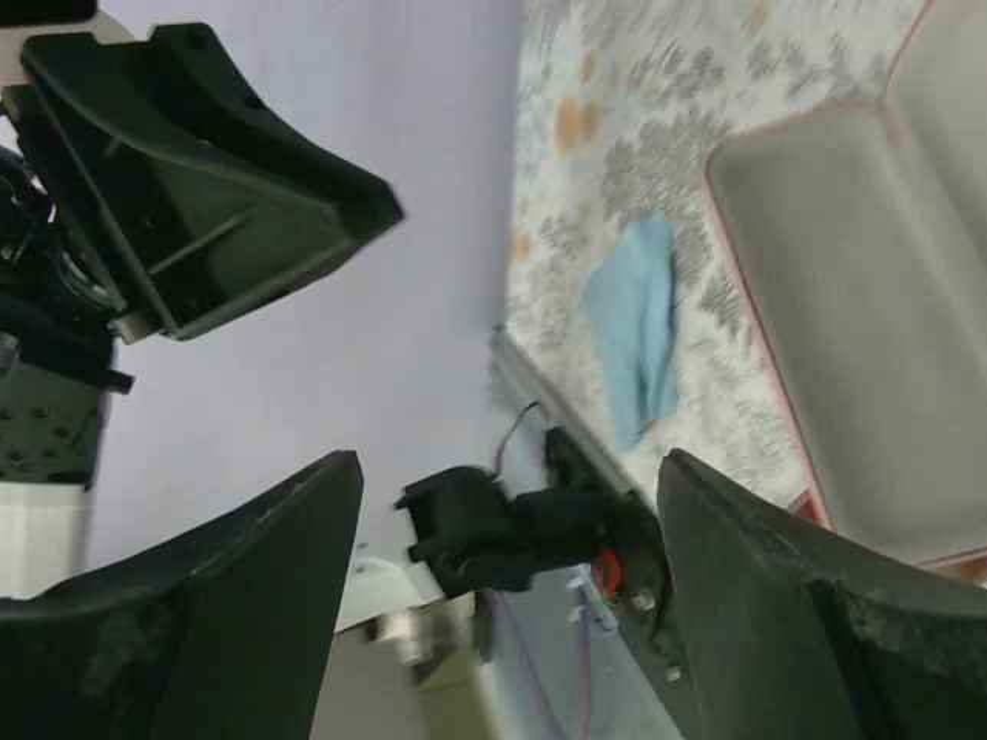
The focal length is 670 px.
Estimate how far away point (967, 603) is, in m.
0.061
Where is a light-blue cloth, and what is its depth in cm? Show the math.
Location: (628, 289)
Edges: (626, 226), (632, 445)
Size in pixels = sqrt((632 - 626)^2 + (445 - 226)^2) = 219 px
Real size: about 15.1 cm
Depth = focal length * real size / size in pixels = 670 * 15.1 / 219 = 46.2 cm
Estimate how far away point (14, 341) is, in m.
0.280
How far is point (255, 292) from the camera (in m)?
0.196
